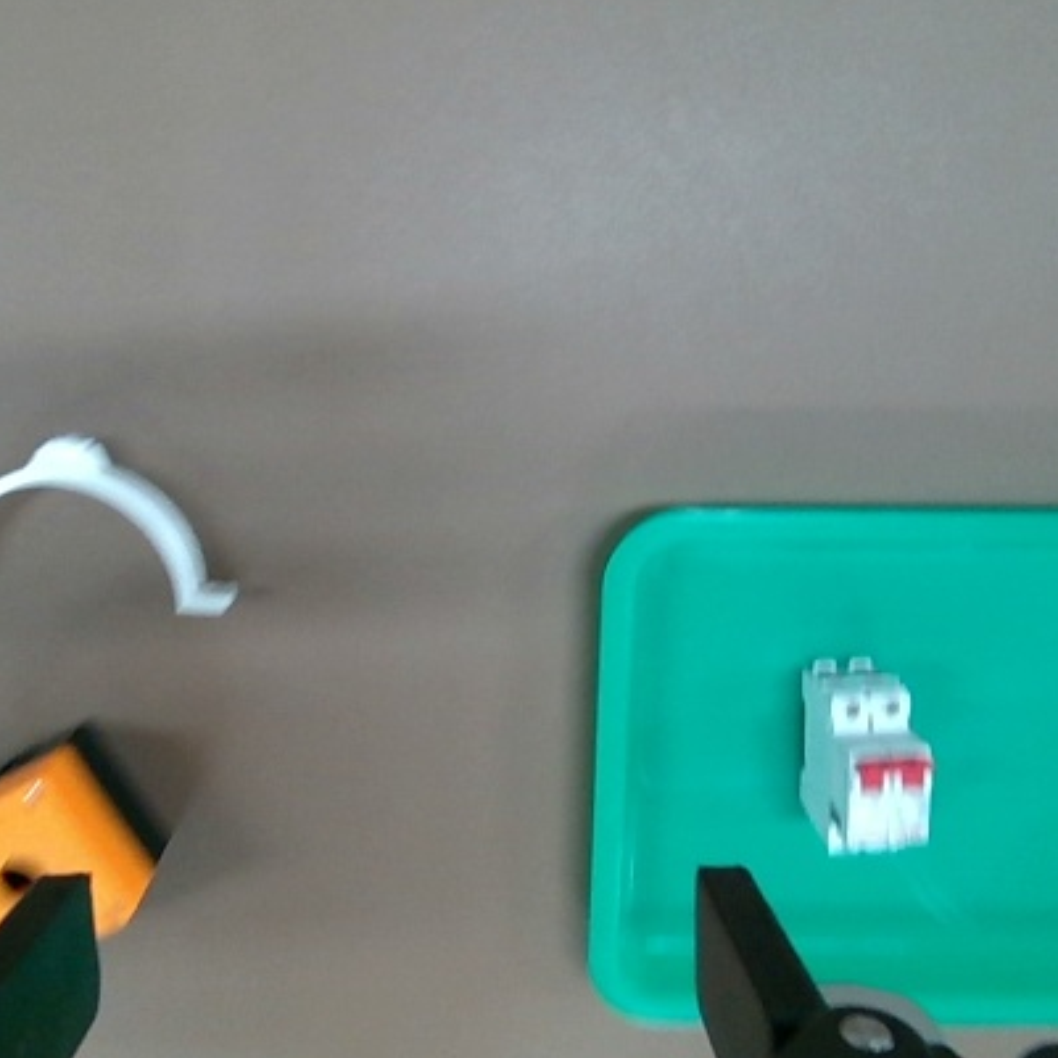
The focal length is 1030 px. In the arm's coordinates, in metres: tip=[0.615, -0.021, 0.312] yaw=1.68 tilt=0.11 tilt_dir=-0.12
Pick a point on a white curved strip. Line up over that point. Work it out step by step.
White curved strip: at (72, 465)
Spot straight below the gripper: (448, 495)
Error right in the picture ≈ -0.167 m
Error up in the picture ≈ 0.019 m
Picture right, in the arm's axes = (cos(yaw), sin(yaw)) = (cos(1.68), sin(1.68)) = (-0.109, 0.994)
Picture up, in the arm's axes = (-sin(yaw), cos(yaw)) = (-0.994, -0.109)
Move = error right × picture right + error up × picture up = -0.167 × (-0.109, 0.994) + 0.019 × (-0.994, -0.109) = (-0.001, -0.168) m
Goal = tip + move = (0.615, -0.021) + (-0.001, -0.168) = (0.614, -0.189) m
Distance to move = √((-0.001)² + (-0.168)²) = 0.168 m
Lined up before moving (within 0.02 m)? 0.168 ≥ 0.02, so no
